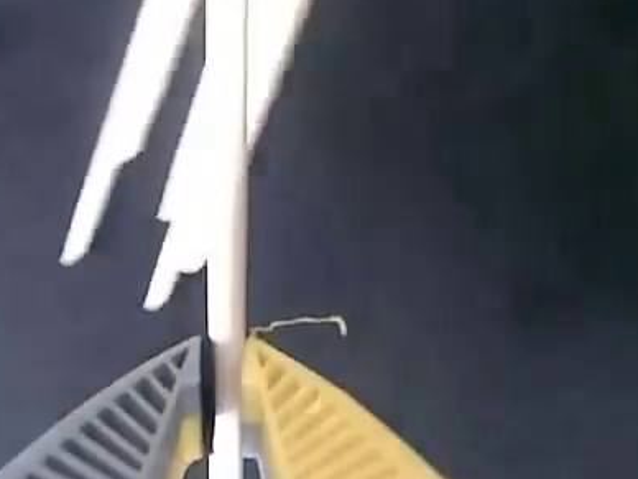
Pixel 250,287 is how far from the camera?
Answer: 18.6 centimetres
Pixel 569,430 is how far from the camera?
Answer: 15.6 centimetres
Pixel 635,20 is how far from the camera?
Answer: 14.5 centimetres
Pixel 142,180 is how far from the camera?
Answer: 19.8 centimetres
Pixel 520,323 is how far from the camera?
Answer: 15.8 centimetres
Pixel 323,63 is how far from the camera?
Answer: 17.2 centimetres
